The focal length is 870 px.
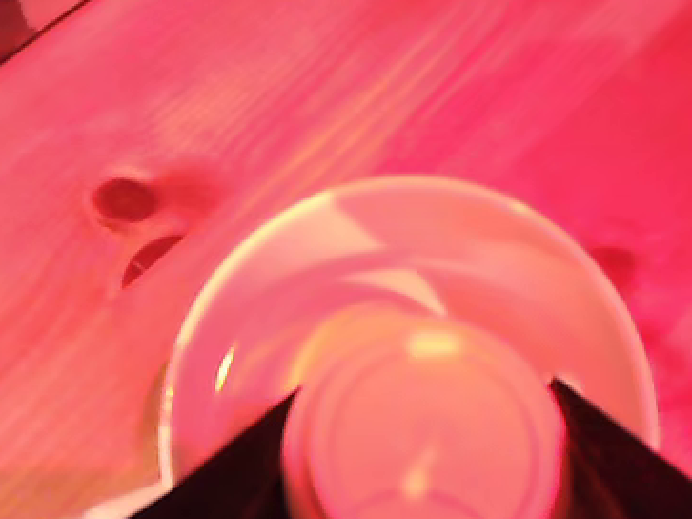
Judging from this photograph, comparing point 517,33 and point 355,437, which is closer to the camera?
point 355,437

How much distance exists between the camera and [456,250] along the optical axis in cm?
15.3

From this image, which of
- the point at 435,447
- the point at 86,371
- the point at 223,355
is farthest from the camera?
the point at 86,371

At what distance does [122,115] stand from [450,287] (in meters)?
0.116

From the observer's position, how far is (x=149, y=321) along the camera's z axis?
0.217m

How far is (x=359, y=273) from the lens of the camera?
0.510 feet

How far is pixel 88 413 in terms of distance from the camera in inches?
8.34

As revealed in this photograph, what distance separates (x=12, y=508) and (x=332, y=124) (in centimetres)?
12.0

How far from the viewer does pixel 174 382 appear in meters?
0.141

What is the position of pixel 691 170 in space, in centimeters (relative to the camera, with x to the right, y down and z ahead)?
(9.3, -2.4, 22.9)

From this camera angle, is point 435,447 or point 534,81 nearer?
point 435,447

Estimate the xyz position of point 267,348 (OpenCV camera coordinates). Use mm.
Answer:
(-14, 15, 153)

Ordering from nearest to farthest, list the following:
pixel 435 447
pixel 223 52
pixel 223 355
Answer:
pixel 435 447
pixel 223 355
pixel 223 52

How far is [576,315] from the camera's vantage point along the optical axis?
0.481 feet

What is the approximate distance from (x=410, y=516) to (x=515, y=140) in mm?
155

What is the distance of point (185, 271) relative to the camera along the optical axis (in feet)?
0.723

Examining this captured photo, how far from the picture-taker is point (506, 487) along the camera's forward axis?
92mm

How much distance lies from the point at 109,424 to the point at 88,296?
0.032 metres

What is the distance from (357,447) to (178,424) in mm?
54

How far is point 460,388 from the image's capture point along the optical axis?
0.097 meters

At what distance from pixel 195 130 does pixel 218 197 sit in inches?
0.78

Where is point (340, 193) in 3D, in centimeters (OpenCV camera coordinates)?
(-0.1, -1.1, 14.6)
